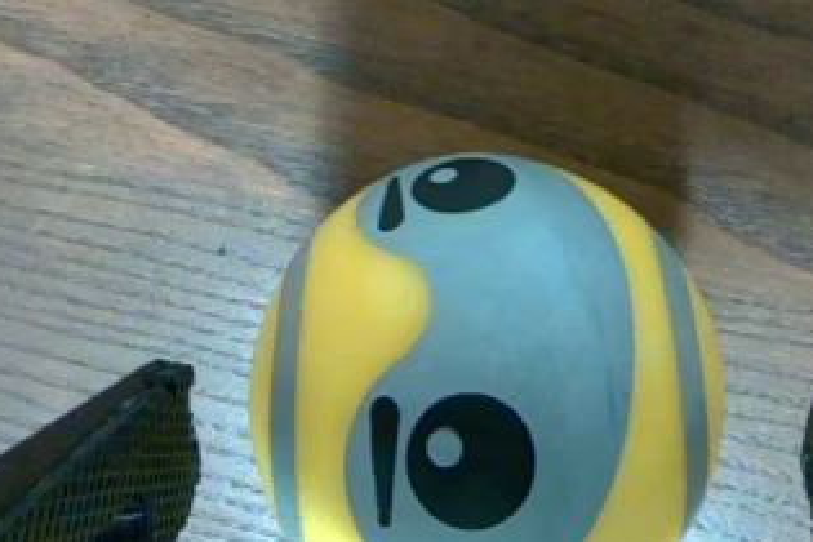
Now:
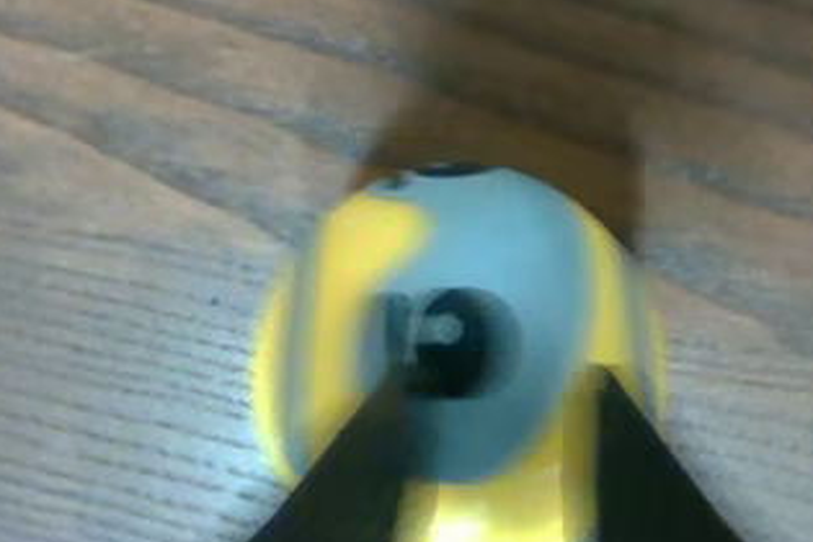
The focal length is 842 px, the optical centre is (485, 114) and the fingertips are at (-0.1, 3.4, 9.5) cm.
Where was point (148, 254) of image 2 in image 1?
[147, 198]
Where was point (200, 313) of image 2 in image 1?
[206, 264]
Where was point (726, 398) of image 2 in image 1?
[789, 363]
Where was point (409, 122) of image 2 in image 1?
[433, 51]
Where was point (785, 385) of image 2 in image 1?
out of view
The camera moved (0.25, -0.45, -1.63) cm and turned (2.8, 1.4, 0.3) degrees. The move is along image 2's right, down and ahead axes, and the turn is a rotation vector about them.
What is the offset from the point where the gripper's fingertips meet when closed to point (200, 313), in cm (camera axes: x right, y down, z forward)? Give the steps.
In image 1: (206, 264)
Lens distortion: small
With the camera's turn undone = (206, 264) rotated by (-2.8, -1.4, -0.3) degrees = (181, 310)
Parallax in x = 181 - 200 = -19 px
Pixels from centre = 181 - 485 = -304 px
Depth = (focal length * move right - pixels from centre * move ahead) / parallax = (842 * 0.25 - (-304) * (-1.63)) / (-19) = (210.5 - 495.52) / (-19) = -285.02 / (-19) = 15.0 cm
Right of the camera = (x - centre x) * depth / focal length = (200 - 485) * 15.0 / 842 = -5.1 cm
Down from the camera = (y - centre y) * depth / focal length = (313 - 114) * 15.0 / 842 = 3.5 cm
Offset = (right, down, depth) - fingertips = (-5.1, 3.5, 15.0) - (-0.1, 3.4, 9.5) = (-5.0, 0.1, 5.5) cm
Between the fingers? no
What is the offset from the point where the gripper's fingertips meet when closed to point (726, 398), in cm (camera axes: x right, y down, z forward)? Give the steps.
In image 1: (789, 363)
Lens distortion: small
With the camera's turn undone = (789, 363) rotated by (-2.8, -1.4, -0.3) degrees = (772, 405)
Parallax in x = 772 - 726 = 46 px
Pixels from centre = 772 - 485 = 287 px
Depth = (focal length * move right - pixels from centre * move ahead) / parallax = (842 * 0.25 - 287 * (-1.63)) / 46 = (210.5 - (-467.81)) / 46 = 678.31 / 46 = 14.7 cm
Right of the camera = (x - centre x) * depth / focal length = (726 - 485) * 14.7 / 842 = 4.2 cm
Down from the camera = (y - centre y) * depth / focal length = (398 - 114) * 14.7 / 842 = 5.0 cm
Offset = (right, down, depth) - fingertips = (4.2, 5.0, 14.7) - (-0.1, 3.4, 9.5) = (4.3, 1.6, 5.2) cm
Between the fingers? no
